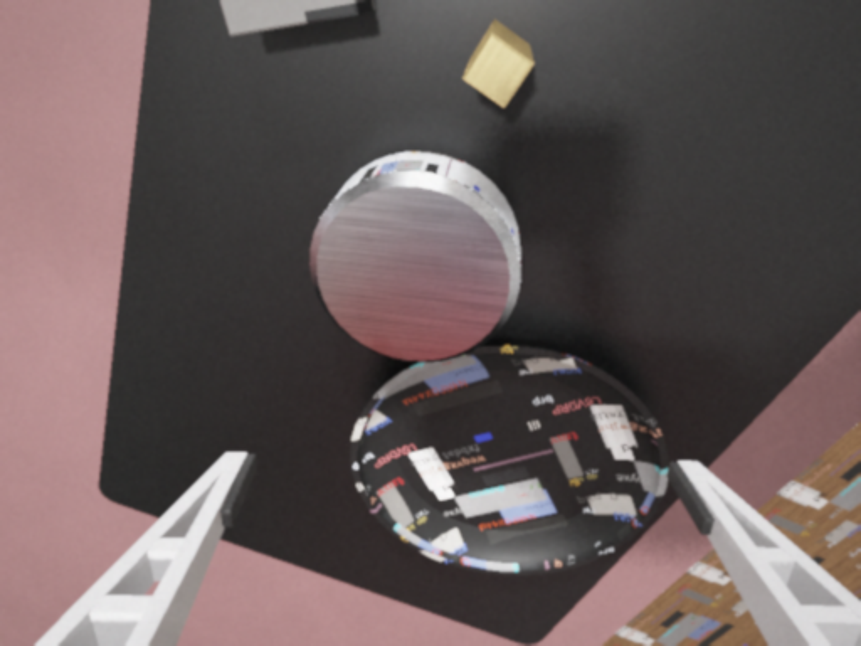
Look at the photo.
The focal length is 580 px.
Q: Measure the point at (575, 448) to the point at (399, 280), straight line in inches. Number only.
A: 5.6
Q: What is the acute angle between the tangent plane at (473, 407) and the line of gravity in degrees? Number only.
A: 90
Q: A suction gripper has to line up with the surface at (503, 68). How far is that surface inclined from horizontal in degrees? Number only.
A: 0
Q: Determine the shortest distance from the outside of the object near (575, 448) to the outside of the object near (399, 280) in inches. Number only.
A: 0.2
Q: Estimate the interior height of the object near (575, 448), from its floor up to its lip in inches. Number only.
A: 0.5
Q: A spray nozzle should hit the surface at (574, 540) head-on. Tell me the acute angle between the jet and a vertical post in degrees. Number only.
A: 31
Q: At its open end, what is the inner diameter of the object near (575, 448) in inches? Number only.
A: 6.1
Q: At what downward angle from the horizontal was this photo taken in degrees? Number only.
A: 58
